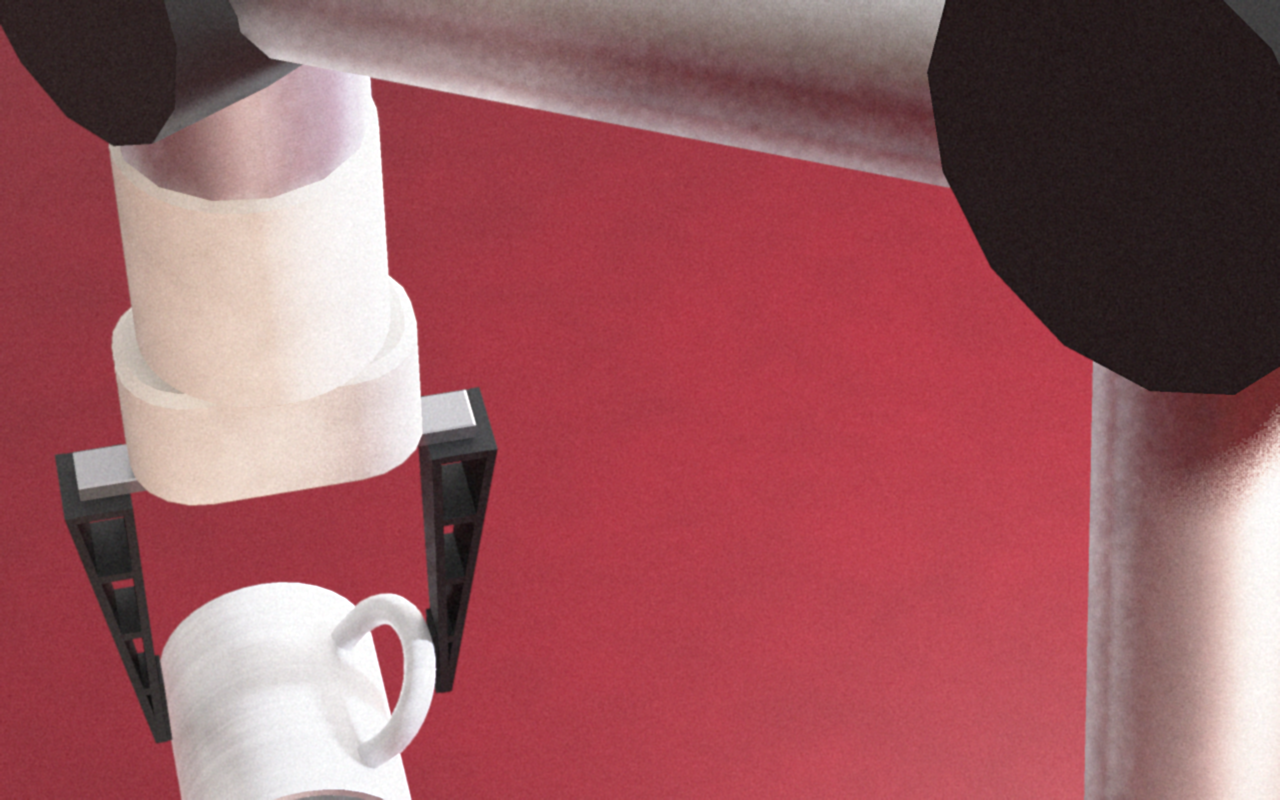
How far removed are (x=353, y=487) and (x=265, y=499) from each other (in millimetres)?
48

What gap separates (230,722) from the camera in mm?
1023

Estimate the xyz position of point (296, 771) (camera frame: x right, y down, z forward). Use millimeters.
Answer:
(-111, 120, 1002)

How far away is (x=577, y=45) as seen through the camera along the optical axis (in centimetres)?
67.9

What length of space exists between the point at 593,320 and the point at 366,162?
0.943 metres

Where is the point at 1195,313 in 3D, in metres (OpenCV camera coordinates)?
(0.100, -0.016, 0.562)

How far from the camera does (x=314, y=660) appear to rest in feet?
3.411

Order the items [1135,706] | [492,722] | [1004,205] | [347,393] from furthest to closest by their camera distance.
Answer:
[492,722] → [347,393] → [1135,706] → [1004,205]

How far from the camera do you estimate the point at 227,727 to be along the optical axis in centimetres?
102.2

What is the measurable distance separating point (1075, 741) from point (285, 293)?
74.0 centimetres

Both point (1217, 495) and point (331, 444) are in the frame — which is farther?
point (331, 444)

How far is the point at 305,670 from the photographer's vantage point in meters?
1.035

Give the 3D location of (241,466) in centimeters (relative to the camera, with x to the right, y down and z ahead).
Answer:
(-11.8, 2.0, 91.9)

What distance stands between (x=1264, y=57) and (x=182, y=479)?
1.547 ft

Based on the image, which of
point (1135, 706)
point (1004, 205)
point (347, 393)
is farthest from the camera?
point (347, 393)

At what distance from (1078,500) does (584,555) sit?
0.869ft

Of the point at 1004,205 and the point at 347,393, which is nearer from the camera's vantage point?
the point at 1004,205

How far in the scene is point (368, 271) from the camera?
2.900 ft

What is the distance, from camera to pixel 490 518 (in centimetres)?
166.1

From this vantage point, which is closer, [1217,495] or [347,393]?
[1217,495]

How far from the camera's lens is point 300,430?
0.915 m

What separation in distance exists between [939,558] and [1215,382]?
1.059 m

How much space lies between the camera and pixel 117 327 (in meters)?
0.923
